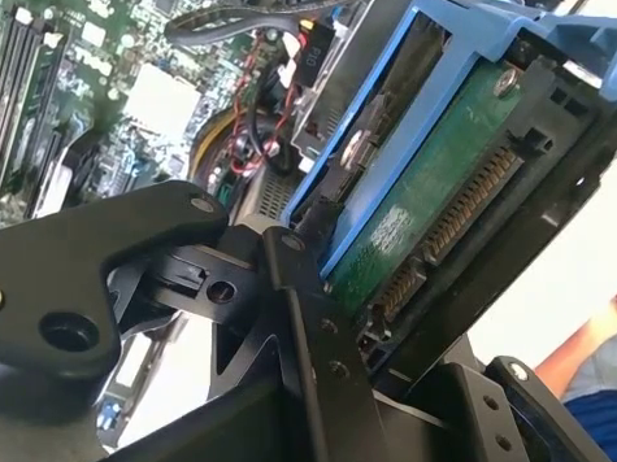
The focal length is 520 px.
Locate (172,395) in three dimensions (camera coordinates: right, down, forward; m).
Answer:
(-0.096, 0.116, 0.361)

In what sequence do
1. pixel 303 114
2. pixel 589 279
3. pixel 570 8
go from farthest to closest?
pixel 589 279 > pixel 303 114 > pixel 570 8

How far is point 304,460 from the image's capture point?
0.067 meters

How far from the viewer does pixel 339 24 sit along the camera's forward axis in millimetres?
282

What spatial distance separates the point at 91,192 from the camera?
1.429 feet

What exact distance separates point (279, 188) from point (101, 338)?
0.288 meters

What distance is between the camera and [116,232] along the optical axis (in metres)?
0.092

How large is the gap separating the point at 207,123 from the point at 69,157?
0.096 meters

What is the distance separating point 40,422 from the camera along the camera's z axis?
65 mm

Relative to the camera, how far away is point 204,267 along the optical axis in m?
0.108

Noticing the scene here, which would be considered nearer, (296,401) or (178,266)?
(296,401)

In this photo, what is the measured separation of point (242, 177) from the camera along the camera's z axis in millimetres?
366

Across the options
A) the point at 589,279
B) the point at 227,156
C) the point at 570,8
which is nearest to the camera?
the point at 570,8

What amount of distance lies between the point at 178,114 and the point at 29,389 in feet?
1.153

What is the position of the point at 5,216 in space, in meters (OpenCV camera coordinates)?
(-0.252, -0.012, 0.440)

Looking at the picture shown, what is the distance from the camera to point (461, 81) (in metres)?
0.111

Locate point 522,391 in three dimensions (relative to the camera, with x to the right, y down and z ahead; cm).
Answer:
(4.8, 3.6, 11.2)

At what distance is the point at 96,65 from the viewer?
15.09 inches

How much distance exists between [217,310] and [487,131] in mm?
67

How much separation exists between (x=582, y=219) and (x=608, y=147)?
0.416 meters

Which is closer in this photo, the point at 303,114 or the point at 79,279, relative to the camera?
the point at 79,279

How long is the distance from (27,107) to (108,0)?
0.315 ft

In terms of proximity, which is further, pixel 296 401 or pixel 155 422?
pixel 155 422
